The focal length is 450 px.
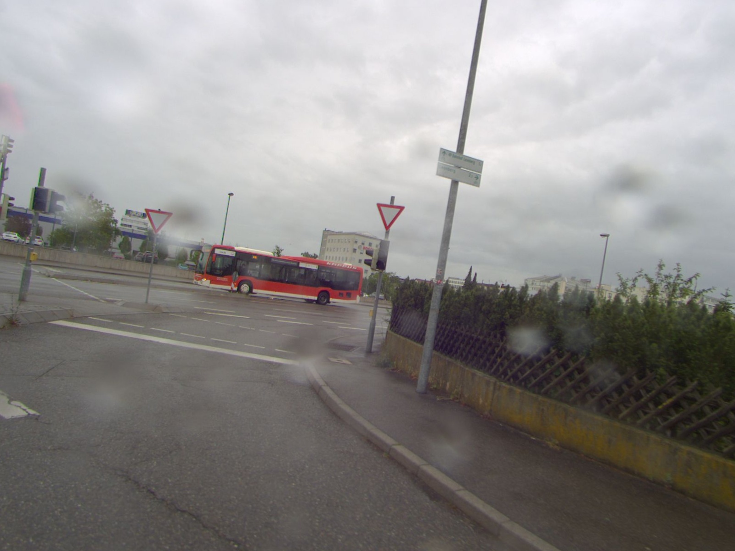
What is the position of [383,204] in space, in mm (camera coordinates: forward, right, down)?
(12800, 463, -1924)

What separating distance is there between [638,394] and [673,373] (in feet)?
1.30

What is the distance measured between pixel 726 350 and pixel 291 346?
9.36 metres

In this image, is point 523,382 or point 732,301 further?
point 732,301

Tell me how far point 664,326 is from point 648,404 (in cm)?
85

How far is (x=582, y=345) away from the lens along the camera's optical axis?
5382 mm

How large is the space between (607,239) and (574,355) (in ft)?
99.2

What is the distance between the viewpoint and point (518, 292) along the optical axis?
266 inches

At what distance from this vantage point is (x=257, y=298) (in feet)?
97.6

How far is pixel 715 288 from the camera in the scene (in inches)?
340

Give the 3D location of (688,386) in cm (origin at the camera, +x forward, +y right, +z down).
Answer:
(453, 335, 111)

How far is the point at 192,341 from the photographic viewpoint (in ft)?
32.5

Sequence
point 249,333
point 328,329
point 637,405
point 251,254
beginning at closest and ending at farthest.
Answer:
point 637,405 → point 249,333 → point 328,329 → point 251,254

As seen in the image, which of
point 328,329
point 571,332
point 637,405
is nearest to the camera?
point 637,405

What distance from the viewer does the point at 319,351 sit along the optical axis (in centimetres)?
1161

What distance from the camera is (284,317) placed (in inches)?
794

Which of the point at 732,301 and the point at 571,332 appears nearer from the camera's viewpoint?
the point at 571,332

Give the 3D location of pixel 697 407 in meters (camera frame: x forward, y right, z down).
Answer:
(4.33, 3.30, 1.27)

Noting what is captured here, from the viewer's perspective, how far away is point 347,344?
1422cm

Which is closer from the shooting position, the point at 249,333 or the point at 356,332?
the point at 249,333

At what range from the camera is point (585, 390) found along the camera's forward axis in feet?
16.1

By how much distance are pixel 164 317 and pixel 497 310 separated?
10261mm

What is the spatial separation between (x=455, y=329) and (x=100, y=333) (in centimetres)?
671
